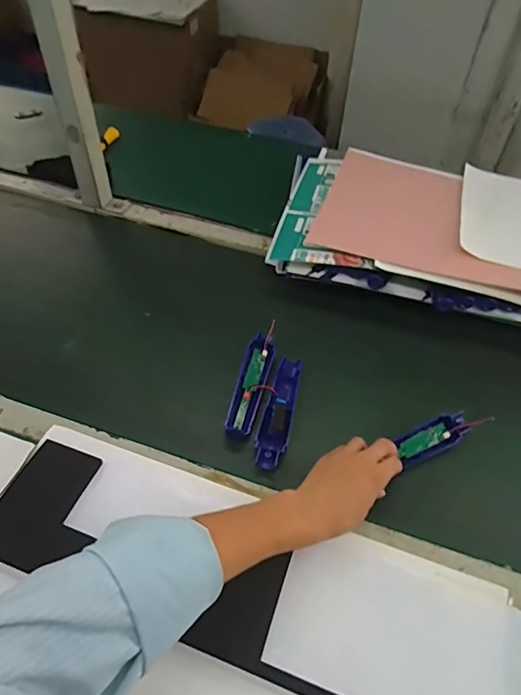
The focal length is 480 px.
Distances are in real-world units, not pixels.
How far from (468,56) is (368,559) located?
1998mm

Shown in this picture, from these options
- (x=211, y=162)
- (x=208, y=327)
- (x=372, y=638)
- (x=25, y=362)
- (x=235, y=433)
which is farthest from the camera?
(x=211, y=162)

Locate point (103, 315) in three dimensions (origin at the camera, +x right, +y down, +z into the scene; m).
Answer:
(-0.275, -0.057, 0.830)

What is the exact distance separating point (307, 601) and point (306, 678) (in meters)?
0.065

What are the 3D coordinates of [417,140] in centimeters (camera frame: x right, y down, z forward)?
(67.3, -88.8, 204.5)

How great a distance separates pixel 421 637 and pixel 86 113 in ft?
2.833

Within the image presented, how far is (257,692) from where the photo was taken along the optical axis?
43.5 cm

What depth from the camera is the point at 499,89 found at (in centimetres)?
181.5

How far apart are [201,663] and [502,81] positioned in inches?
83.36

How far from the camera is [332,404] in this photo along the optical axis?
104.6 cm

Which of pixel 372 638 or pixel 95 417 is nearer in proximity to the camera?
pixel 372 638

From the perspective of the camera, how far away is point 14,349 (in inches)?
29.02

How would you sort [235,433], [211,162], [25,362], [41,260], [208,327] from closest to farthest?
[235,433]
[25,362]
[41,260]
[208,327]
[211,162]

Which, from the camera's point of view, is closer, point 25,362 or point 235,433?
point 235,433

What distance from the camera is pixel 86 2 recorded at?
2311 mm

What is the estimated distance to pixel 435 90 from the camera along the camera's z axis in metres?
1.920

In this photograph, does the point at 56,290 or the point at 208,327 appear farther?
the point at 208,327

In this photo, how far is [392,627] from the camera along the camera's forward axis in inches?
18.20

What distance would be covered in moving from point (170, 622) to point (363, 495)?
225 millimetres

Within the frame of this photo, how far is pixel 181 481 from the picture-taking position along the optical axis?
0.541 m

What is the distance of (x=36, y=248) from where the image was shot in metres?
0.839

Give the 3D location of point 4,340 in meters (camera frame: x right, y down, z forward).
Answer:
(-0.396, -0.010, 0.735)

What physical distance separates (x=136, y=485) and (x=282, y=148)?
1.329m
